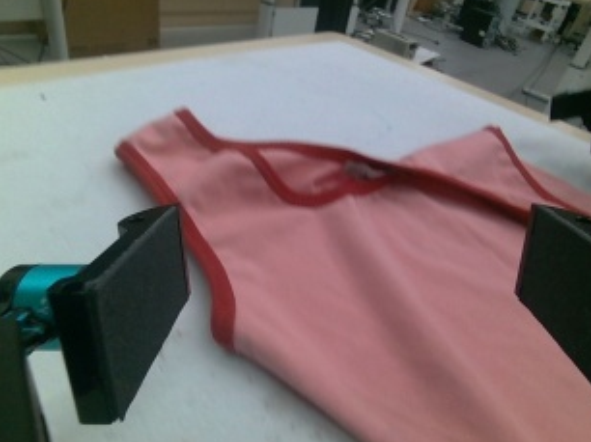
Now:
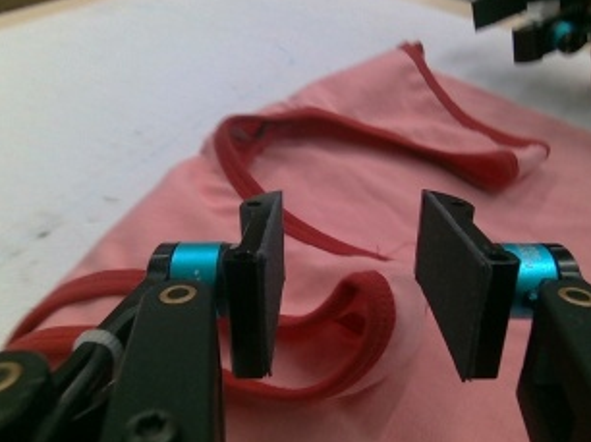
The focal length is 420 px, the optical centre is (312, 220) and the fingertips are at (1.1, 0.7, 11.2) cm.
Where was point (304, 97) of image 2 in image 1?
[418, 157]
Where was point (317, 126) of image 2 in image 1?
[430, 180]
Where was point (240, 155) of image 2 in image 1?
[361, 191]
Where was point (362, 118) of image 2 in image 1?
[466, 180]
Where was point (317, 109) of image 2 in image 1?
[431, 167]
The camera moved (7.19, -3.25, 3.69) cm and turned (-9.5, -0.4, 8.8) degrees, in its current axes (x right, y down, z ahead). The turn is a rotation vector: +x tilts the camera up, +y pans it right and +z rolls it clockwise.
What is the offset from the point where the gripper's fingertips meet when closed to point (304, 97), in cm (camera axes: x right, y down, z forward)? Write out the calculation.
In image 1: (418, 157)
Lens distortion: small
With the camera's turn undone = (418, 157) rotated by (9.5, 0.4, -8.8) degrees = (409, 67)
Disparity in x = 409 - 304 = 105 px
Pixels from centre = 409 - 312 = 97 px
Depth = (focal length · move right - pixels from centre · move ahead) / disparity = (420 · 7.19 - 97 · 3.69) / 105 = (3019.8 - 357.93) / 105 = 2661.87 / 105 = 25.4 cm
Right of the camera = (x - centre x) · depth / focal length = (304 - 312) · 25.4 / 420 = -0.5 cm
Down from the camera = (y - centre y) · depth / focal length = (97 - 220) · 25.4 / 420 = -7.4 cm
Offset = (right, down, depth) - fingertips = (-0.5, -7.4, 25.4) - (1.1, 0.7, 11.2) = (-1.6, -8.1, 14.2) cm
Between the fingers? no
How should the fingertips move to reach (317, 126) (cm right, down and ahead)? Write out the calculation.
In image 1: (430, 180)
Lens distortion: small
With the camera's turn undone = (430, 180) rotated by (9.5, 0.4, -8.8) degrees = (424, 89)
Disparity in x = 424 - 317 = 107 px
Pixels from centre = 424 - 312 = 112 px
Depth = (focal length · move right - pixels from centre · move ahead) / disparity = (420 · 7.19 - 112 · 3.69) / 107 = (3019.8 - 413.28) / 107 = 2606.52 / 107 = 24.4 cm
Right of the camera = (x - centre x) · depth / focal length = (317 - 312) · 24.4 / 420 = 0.3 cm
Down from the camera = (y - centre y) · depth / focal length = (126 - 220) · 24.4 / 420 = -5.5 cm
Offset = (right, down, depth) - fingertips = (0.3, -5.5, 24.4) - (1.1, 0.7, 11.2) = (-0.8, -6.2, 13.2) cm
Between the fingers? no
